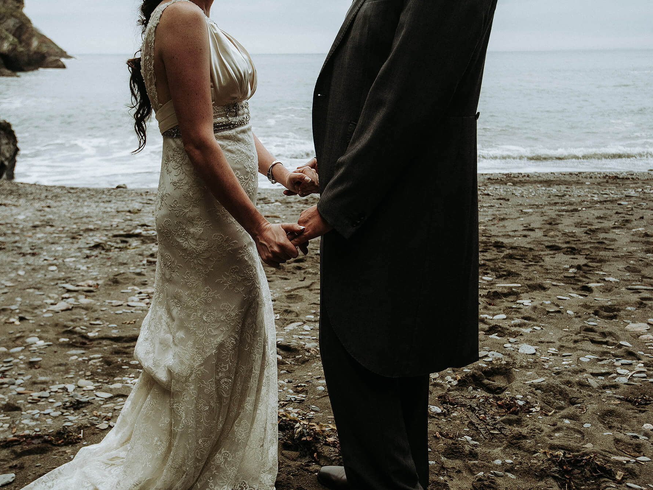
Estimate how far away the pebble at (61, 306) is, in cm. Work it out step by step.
Edge pixels: (47, 309), (71, 304)
True size: about 20.1 cm
Size in the image = sqrt((71 - 47)^2 + (309 - 304)^2) = 25 px
Focal length: about 560 px
Depth = focal length * true size / size in the image = 560 * 20.1 / 25 = 450.2 cm
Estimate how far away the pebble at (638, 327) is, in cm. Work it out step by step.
Edge pixels: (625, 327), (649, 327)
True size: about 17.2 cm
Size in the image = 649 - 625 = 24 px
Depth = focal length * true size / size in the image = 560 * 17.2 / 24 = 401.3 cm
